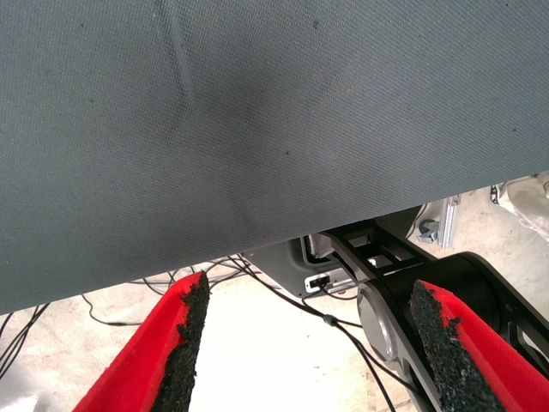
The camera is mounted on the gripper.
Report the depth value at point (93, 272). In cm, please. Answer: 13.7 cm
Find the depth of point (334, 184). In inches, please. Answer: 5.6 in
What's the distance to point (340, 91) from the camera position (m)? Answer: 0.125 m
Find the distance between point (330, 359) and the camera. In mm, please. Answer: 1609 mm
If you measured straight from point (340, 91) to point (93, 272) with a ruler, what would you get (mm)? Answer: 123 mm
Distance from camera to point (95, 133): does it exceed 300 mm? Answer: No
